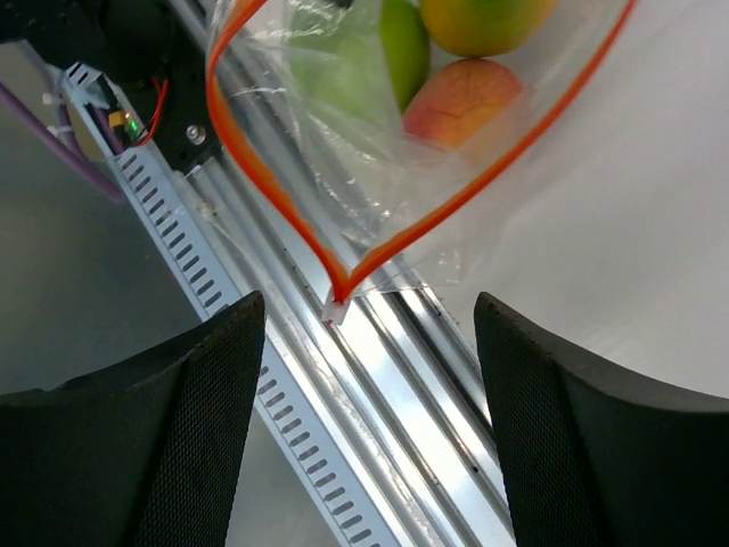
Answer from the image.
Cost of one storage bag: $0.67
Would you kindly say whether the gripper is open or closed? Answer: Open
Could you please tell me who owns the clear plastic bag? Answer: The photo can't show who owns it
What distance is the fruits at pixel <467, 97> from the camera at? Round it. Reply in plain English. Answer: Somewhere near 24 cm.
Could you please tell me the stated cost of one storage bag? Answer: $0.67
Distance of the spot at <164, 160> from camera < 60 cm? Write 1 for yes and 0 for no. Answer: 1
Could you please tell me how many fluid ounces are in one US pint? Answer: 16 US fluid ounces
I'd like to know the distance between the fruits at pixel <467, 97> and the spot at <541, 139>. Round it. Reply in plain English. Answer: I'd say 7 cm.
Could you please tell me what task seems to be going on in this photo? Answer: Handling a clear bag with an orange edge
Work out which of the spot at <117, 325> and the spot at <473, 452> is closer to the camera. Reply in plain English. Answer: The nearer one is the spot at <473, 452>.
